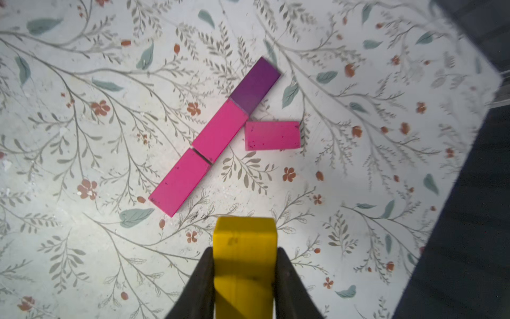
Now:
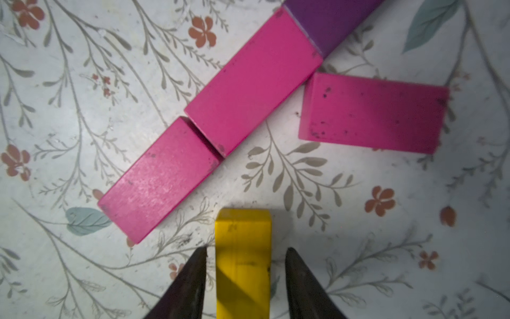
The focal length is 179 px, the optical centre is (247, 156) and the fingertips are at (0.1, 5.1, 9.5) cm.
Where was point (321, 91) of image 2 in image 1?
[250, 129]
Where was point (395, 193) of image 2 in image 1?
[294, 169]
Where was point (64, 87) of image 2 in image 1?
[120, 142]
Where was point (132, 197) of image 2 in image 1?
[167, 192]
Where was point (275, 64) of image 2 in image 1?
[229, 120]
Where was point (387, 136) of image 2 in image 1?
[281, 143]
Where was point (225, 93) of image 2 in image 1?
[210, 135]
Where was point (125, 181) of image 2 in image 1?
[164, 183]
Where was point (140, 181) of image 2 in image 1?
[171, 182]
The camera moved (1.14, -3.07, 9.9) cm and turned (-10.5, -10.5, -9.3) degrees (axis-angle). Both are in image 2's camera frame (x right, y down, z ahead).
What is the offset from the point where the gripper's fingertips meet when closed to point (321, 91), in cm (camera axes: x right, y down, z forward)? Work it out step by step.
Same point in image 1: (250, 129)
Lens distortion: small
Without the rotation = (250, 129) rotated by (10.5, 10.5, 9.3) degrees = (292, 97)
Shift in x = 292 - 321 = -29 px
Pixels from centre = 292 - 247 = 45 px
Depth = (focal length × move right - pixels from centre × move ahead) / shift = (179 × 1.14 - 45 × 9.9) / (-29) = (204.06 - 445.5) / (-29) = -241.44 / (-29) = 8.3 cm
Right of the camera ≈ 3.5 cm
Down from the camera ≈ -2.8 cm
Offset = (right, down, depth) - fingertips = (3.5, -2.8, 8.3) - (0.1, 5.1, 9.5) = (3.4, -7.9, -1.2) cm
Would closing now pinch that exact spot? no
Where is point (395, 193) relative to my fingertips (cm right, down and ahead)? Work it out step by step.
Same point in image 1: (294, 169)
Lens distortion: small
Without the rotation = (294, 169) rotated by (10.5, 10.5, 9.3) degrees = (331, 147)
Shift in x = 331 - 395 = -64 px
Pixels from centre = 331 - 247 = 84 px
Depth = (focal length × move right - pixels from centre × move ahead) / shift = (179 × 1.14 - 84 × 9.9) / (-64) = (204.06 - 831.6) / (-64) = -627.54 / (-64) = 9.8 cm
Right of the camera ≈ 8.2 cm
Down from the camera ≈ 1.9 cm
Offset = (right, down, depth) - fingertips = (8.2, 1.9, 9.8) - (0.1, 5.1, 9.5) = (8.1, -3.2, 0.3) cm
Would closing now pinch that exact spot? no
